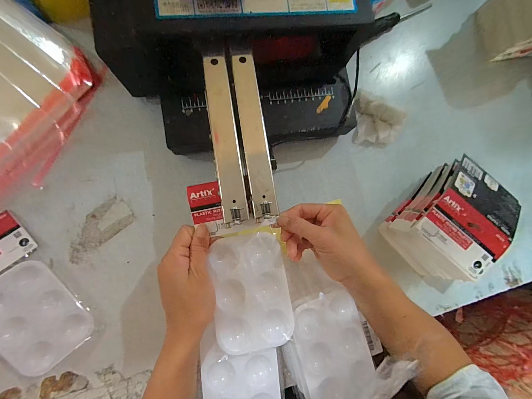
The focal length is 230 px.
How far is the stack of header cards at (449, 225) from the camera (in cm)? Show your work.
Edge pixels: (498, 181), (414, 271)
Physical span ≈ 17.9 cm
Apparent span = sqrt((498 - 414)^2 + (271 - 181)^2) = 123 px
Depth = focal length * physical span / apparent span = 230 * 17.9 / 123 = 33.5 cm
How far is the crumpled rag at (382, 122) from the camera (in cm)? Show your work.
Edge pixels: (366, 92), (366, 147)
Physical span ≈ 8.7 cm
Apparent span = 147 - 92 = 55 px
Depth = focal length * physical span / apparent span = 230 * 8.7 / 55 = 36.4 cm
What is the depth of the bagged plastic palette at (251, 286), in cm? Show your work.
Edge pixels: (239, 234), (258, 350)
Physical span ≈ 13.1 cm
Apparent span = sqrt((258 - 239)^2 + (350 - 234)^2) = 118 px
Depth = focal length * physical span / apparent span = 230 * 13.1 / 118 = 25.5 cm
